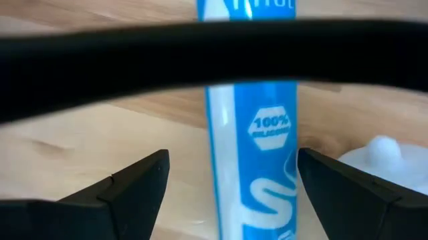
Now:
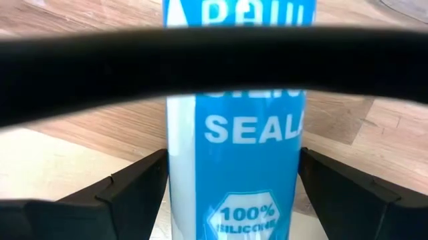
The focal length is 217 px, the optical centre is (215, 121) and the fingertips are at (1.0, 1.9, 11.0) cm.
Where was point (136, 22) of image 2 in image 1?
[170, 18]
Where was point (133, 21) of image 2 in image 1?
[167, 17]
